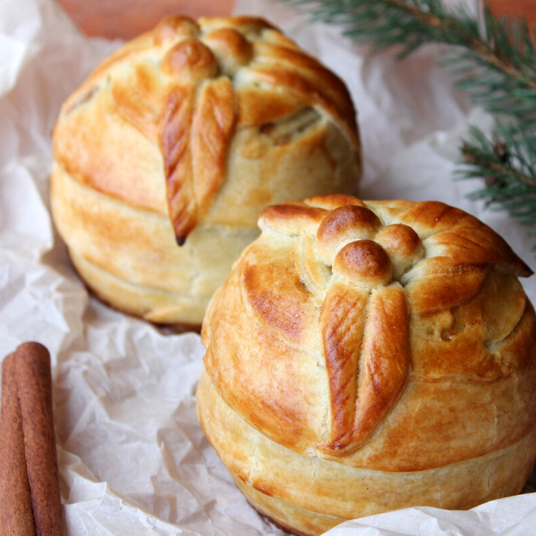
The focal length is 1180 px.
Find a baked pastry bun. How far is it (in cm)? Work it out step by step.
Location: (193, 159)
Opposite edges: (74, 263), (304, 54)
Apparent size = sqrt((304 - 74)**2 + (263 - 54)**2) = 311 px
Actual size ~ 9.3 cm
Depth = focal length * actual size / apparent size = 1180 * 9.3 / 311 = 35.3 cm
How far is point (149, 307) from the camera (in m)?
0.367
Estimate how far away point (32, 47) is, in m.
0.421
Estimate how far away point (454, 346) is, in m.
0.277
